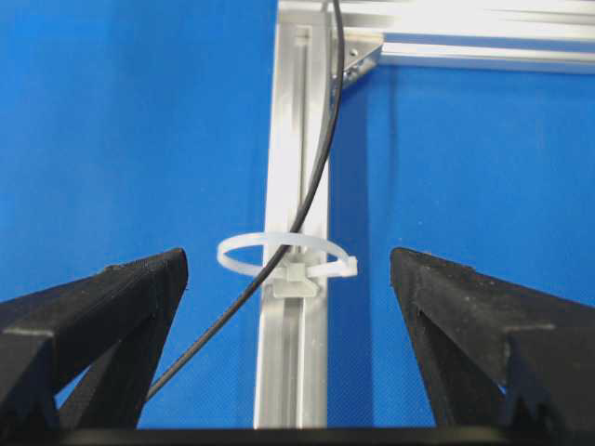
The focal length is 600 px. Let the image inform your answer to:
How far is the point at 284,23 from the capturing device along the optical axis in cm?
32.9

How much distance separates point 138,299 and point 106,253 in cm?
18.1

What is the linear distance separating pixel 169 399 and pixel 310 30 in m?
0.203

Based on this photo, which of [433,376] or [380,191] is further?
[380,191]

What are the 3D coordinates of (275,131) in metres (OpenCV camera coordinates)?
(-0.009, -0.050, 0.299)

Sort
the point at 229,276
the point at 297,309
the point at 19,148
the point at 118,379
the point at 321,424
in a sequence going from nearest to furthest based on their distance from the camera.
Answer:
1. the point at 118,379
2. the point at 321,424
3. the point at 297,309
4. the point at 229,276
5. the point at 19,148

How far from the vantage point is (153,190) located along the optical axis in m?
0.314

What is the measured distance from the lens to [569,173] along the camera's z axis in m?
0.323

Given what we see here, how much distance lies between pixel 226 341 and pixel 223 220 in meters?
0.063

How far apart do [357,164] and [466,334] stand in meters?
0.216

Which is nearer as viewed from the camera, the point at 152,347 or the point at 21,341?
the point at 21,341

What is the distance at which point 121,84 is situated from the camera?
1.123 feet

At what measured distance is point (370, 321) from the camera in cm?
28.6

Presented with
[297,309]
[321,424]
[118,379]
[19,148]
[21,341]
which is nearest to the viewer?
[21,341]

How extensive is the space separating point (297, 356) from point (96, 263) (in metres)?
0.113

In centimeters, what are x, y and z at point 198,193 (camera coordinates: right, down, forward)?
(-4.9, -2.0, 31.4)

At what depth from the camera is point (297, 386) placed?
25.2 cm

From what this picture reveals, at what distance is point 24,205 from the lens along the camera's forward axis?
30.9 cm

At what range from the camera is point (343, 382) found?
0.901 feet

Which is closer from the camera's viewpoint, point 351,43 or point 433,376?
point 433,376

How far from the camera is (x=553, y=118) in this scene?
337 mm

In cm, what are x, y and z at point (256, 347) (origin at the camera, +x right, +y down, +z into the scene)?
(-1.7, 5.4, 28.1)

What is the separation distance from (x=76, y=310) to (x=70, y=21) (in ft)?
1.011
